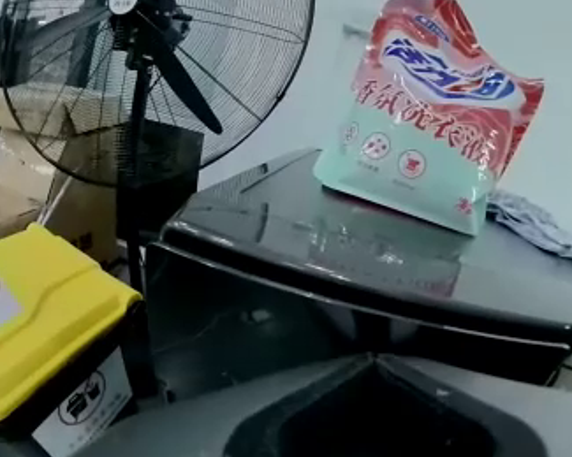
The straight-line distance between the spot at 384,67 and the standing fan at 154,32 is 55 cm.
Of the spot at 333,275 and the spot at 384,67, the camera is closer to the spot at 333,275.
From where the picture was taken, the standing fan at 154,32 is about 50 cm away.
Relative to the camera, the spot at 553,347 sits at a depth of 9 cm.
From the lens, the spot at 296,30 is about 52 cm away.
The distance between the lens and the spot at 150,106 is 70 cm.
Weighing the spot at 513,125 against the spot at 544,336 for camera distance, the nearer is the spot at 544,336.
